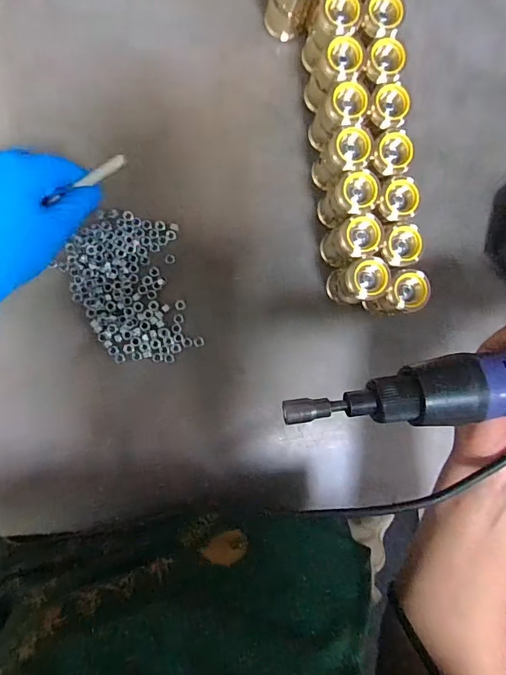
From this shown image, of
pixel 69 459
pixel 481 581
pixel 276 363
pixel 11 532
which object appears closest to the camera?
pixel 481 581

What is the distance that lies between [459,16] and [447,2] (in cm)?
1.5

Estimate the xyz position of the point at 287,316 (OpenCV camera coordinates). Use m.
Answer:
(0.030, -0.018, 0.391)

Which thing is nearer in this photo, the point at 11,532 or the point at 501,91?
the point at 11,532

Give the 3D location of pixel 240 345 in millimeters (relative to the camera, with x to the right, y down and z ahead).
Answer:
(-11, 7, 390)

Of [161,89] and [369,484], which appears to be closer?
[161,89]

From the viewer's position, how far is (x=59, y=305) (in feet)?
1.13

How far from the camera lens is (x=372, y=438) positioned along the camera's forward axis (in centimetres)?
41.4

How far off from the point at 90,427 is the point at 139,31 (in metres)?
0.32

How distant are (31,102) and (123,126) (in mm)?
73

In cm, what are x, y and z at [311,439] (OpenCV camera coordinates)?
(5.3, 9.3, 41.2)

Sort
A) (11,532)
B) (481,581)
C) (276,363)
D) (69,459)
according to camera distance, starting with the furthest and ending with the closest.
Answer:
(276,363)
(69,459)
(11,532)
(481,581)

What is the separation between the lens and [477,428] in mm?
258

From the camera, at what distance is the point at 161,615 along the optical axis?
342mm

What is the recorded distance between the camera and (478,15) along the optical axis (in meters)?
0.39

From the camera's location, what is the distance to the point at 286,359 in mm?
397

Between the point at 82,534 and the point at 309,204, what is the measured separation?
1.027 ft

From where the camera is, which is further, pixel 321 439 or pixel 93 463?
pixel 321 439

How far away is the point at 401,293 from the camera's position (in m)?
0.35

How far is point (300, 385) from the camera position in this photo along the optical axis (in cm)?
39.9

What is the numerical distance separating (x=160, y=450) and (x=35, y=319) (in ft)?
0.46

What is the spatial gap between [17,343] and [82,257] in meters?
0.08

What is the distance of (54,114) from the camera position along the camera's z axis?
14.09 inches
